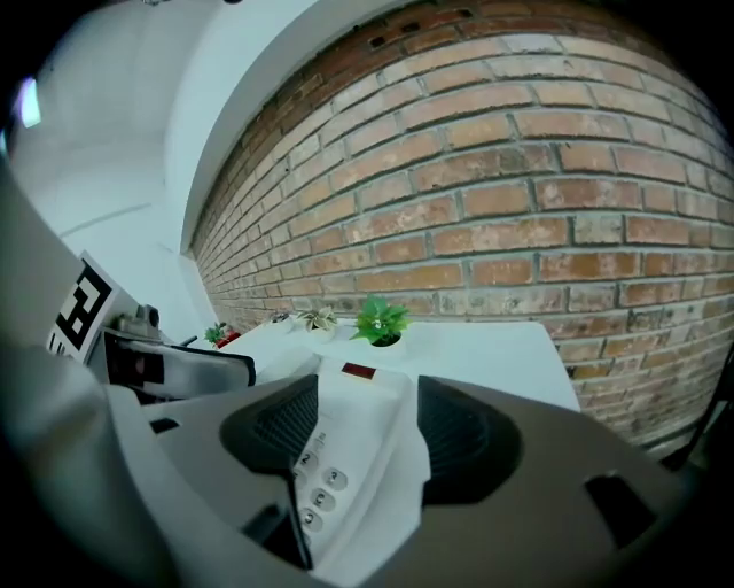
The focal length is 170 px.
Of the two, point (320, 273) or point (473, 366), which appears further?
point (320, 273)

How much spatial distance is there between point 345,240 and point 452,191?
232 millimetres

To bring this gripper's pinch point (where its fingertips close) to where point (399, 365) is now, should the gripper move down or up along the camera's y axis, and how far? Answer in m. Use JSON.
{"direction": "down", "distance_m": 0.059}

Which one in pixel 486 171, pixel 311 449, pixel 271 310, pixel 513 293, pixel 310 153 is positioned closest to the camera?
pixel 311 449

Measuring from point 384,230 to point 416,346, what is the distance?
0.721ft

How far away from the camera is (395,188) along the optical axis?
0.923 feet

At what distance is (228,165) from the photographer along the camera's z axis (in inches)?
20.27

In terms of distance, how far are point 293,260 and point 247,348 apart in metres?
0.286

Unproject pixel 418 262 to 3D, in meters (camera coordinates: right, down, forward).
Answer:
(0.095, -0.054, 0.312)

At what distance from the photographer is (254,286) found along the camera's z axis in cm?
70.9

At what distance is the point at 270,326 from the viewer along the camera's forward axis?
20.59 inches

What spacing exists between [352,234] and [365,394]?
0.306 meters

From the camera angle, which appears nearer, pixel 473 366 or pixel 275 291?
pixel 473 366

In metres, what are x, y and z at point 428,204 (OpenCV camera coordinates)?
(0.103, -0.146, 0.265)

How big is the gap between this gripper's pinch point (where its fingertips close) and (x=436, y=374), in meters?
0.158

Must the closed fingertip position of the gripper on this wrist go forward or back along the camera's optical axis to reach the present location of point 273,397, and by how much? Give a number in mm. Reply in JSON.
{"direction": "back", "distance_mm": 45}

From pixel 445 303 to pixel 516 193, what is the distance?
22.2cm

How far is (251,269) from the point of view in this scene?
2.172 feet

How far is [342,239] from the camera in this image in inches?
14.83

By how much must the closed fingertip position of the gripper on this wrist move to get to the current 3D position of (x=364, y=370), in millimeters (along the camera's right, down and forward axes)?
(4, 25, 56)

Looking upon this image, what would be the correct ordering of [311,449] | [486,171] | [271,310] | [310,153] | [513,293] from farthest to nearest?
1. [271,310]
2. [310,153]
3. [513,293]
4. [486,171]
5. [311,449]

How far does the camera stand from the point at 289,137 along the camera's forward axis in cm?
34.0

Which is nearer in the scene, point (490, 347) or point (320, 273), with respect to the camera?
point (490, 347)

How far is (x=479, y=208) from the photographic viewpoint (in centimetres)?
22.7

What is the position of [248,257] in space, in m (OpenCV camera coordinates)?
(-0.500, -0.143, 0.643)

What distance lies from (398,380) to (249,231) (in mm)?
714

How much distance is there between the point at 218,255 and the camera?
2.848 ft
